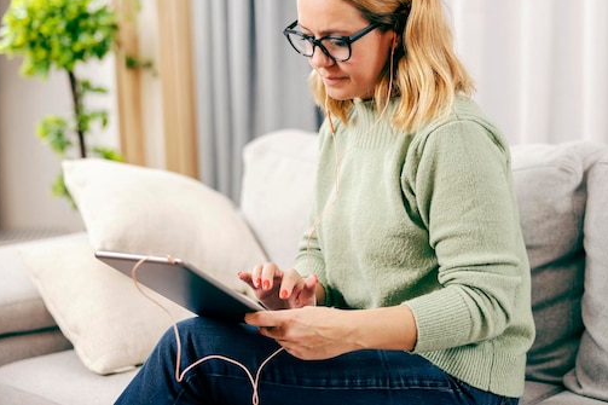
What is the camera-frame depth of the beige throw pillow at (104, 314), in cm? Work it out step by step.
Opposite edges: (20, 247), (143, 363)
Real size across the line of sight: about 33.4 cm
Apparent size = sqrt((143 - 20)^2 + (363 - 247)^2) = 169 px
Focal length: about 860 px
Depth = focal length * real size / apparent size = 860 * 33.4 / 169 = 170.0 cm
